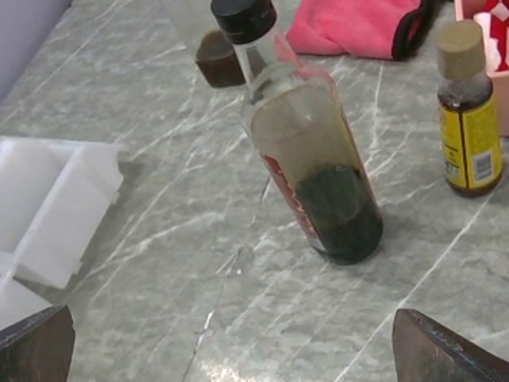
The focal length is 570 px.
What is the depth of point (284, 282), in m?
0.496
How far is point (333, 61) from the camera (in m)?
0.612
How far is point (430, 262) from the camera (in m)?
0.451
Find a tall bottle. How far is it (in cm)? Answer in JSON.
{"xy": [293, 115], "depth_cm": 34.5}
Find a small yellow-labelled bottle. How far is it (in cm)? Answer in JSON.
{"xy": [472, 144], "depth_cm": 41.2}
